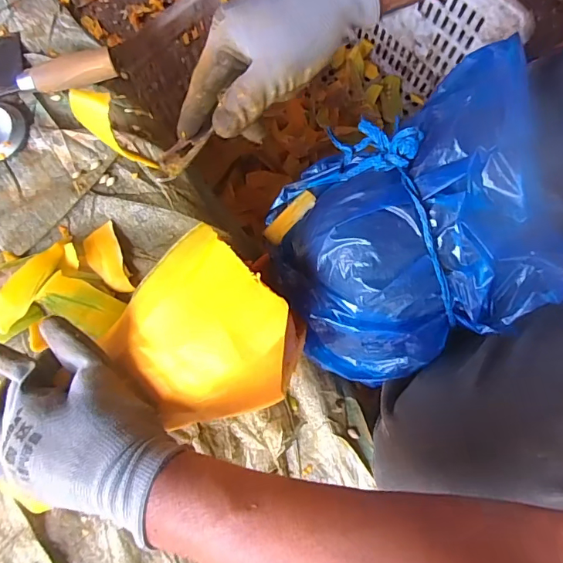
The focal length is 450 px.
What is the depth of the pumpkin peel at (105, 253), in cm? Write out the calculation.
Opposite edges: (104, 223), (128, 293)
Real size ≈ 7.2 cm
Size in pixels = √((128 − 104)² + (293 − 223)²) = 74 px
Distance from the camera = focal length × real size ÷ size in pixels = 450 × 7.2 ÷ 74 = 43.8 cm
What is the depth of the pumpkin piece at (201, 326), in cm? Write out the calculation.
Opposite edges: (153, 267), (284, 399)
Real size ≈ 13.0 cm
Size in pixels = √((284 − 153)² + (399 − 267)²) = 186 px
Distance from the camera = focal length × real size ÷ size in pixels = 450 × 13.0 ÷ 186 = 31.5 cm
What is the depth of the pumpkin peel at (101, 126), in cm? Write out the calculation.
Opposite edges: (69, 92), (158, 168)
Real size ≈ 7.9 cm
Size in pixels = √((158 − 69)² + (168 − 92)²) = 117 px
Distance from the camera = focal length × real size ÷ size in pixels = 450 × 7.9 ÷ 117 = 30.4 cm
